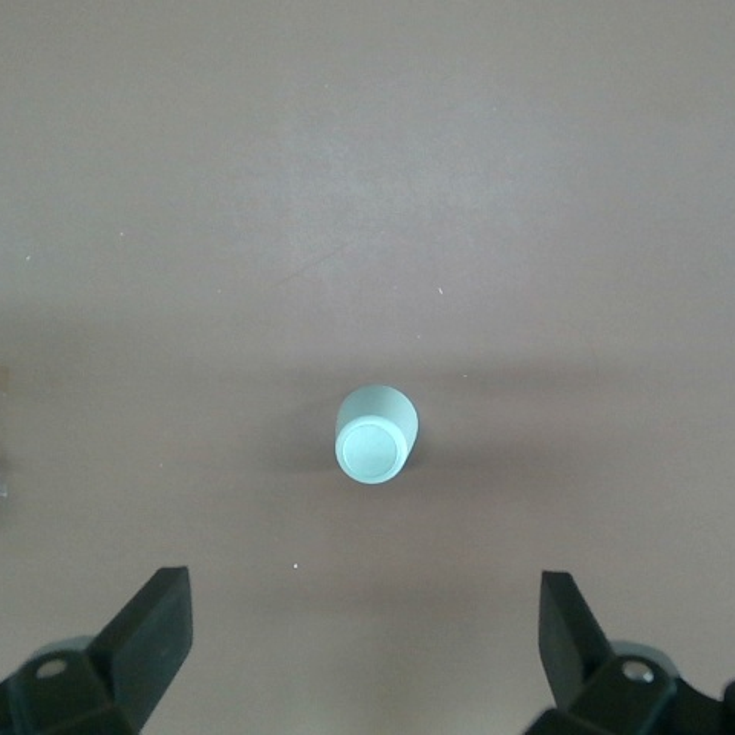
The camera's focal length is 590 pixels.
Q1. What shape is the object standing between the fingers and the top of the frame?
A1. It's roughly cylindrical with a round, flat end facing the camera.

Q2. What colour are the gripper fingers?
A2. The gripper fingers are black.

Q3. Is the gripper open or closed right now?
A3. The gripper is open, with its two fingers wide apart.

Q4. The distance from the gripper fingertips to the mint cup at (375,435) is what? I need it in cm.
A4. Around 29.8 cm.

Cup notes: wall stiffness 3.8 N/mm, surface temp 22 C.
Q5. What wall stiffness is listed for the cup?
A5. 3.8 N/mm

